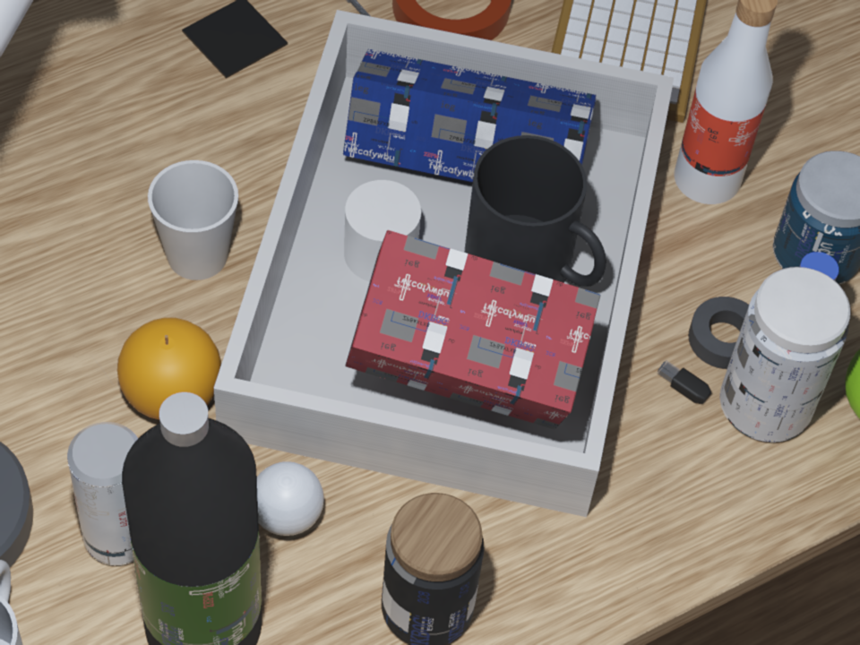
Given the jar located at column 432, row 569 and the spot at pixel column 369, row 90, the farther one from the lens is the spot at pixel column 369, row 90.
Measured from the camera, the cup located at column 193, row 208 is 1.7 meters away.
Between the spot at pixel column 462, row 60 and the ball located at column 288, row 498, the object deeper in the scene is the spot at pixel column 462, row 60.
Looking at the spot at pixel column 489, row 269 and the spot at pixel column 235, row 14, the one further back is the spot at pixel column 235, row 14.
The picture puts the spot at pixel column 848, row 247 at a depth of 1.6 meters.
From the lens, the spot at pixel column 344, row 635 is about 1.5 meters away.
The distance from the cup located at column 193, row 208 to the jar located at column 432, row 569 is 0.4 meters.
